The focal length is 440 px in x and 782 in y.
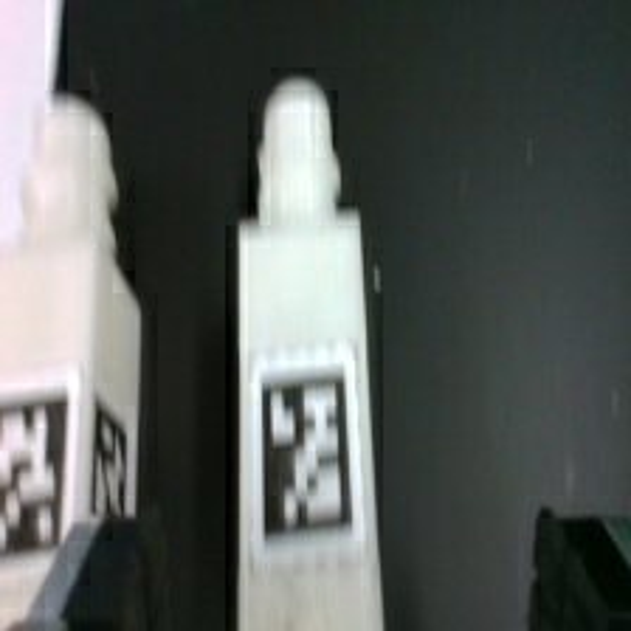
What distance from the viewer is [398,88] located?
0.483 ft

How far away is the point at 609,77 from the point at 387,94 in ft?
0.25

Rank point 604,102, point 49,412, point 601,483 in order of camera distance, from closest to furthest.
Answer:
point 49,412
point 601,483
point 604,102

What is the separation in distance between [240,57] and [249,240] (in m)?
0.06

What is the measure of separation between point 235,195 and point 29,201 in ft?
0.18

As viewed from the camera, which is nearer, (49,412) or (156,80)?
(49,412)

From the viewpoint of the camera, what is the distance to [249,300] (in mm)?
103

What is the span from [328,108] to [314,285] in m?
0.05

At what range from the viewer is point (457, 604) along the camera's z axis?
0.393ft

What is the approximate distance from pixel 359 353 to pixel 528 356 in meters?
0.06

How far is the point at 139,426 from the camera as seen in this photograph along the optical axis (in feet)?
0.41

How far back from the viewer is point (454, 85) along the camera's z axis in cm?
14.8

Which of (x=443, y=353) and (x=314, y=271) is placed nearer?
(x=314, y=271)

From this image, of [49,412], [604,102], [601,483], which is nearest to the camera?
[49,412]

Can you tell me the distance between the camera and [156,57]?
0.15 metres

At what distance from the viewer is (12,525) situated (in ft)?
0.31

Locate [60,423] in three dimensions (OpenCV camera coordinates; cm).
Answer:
(-5.7, 1.4, 9.9)

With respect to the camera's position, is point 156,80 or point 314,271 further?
point 156,80

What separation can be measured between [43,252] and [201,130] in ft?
0.17

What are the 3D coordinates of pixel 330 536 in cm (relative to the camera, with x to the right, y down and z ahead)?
(0.2, 2.7, 9.3)

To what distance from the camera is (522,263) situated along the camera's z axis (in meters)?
0.14

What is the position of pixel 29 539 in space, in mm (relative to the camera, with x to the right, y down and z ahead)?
(-61, 27, 94)

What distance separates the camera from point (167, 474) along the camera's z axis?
12.4cm
